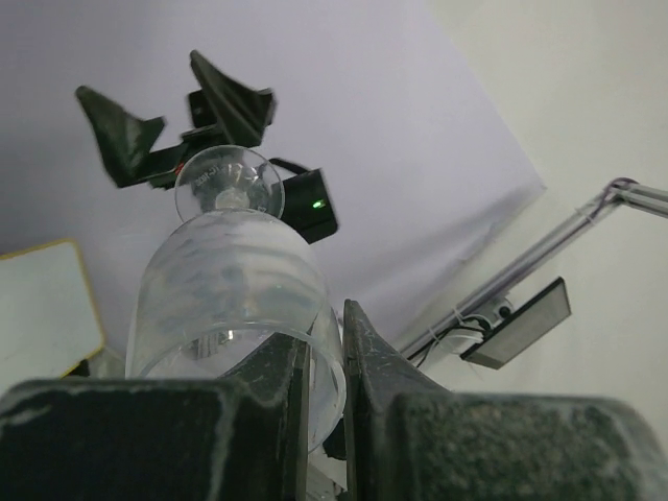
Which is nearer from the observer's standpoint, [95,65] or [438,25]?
[95,65]

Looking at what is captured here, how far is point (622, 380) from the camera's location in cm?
107.9

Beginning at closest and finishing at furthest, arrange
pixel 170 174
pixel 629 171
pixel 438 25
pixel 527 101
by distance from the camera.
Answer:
pixel 170 174
pixel 438 25
pixel 527 101
pixel 629 171

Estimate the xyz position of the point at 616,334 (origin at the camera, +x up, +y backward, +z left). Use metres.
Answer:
(-0.206, -1.025, -0.719)

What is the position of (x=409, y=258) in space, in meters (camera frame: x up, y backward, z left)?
(-0.011, -0.861, -0.161)

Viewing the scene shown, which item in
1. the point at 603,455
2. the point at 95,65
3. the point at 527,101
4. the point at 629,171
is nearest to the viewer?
the point at 603,455

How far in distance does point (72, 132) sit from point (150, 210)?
180 mm

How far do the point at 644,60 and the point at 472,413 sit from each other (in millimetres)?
1044

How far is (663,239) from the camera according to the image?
0.946 meters

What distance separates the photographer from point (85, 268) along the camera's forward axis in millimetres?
748

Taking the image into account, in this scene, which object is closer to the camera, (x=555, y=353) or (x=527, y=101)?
(x=527, y=101)

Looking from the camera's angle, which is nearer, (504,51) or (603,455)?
(603,455)

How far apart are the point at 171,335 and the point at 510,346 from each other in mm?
802

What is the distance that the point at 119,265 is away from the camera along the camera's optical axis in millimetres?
781

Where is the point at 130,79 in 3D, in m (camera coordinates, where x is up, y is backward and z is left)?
(0.290, -0.677, 0.338)

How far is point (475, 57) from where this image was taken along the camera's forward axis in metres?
0.760

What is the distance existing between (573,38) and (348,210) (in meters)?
0.537

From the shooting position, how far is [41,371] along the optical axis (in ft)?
2.012

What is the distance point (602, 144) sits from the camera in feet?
2.773

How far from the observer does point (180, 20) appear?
0.656 metres

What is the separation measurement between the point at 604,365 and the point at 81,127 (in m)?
1.300

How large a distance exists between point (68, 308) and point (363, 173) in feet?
1.879

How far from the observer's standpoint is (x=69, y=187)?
2.388 ft
